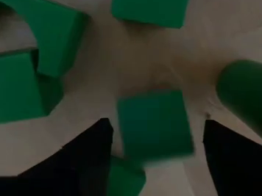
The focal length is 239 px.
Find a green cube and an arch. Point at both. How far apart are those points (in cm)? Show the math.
Green cube: pixel (155, 125), depth ≈ 10.6 cm
Arch: pixel (35, 15), depth ≈ 9.4 cm
Gap in the image plane ≈ 6.7 cm
Depth gap = 10.6 - 9.4 = 1.2 cm
Distance = sqrt(gap in the image plane^2 + depth gap^2) = sqrt(6.7^2 + 1.2^2) = 6.8 cm
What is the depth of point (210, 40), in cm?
12.6
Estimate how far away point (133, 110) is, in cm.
10.9
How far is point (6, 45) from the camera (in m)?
0.125
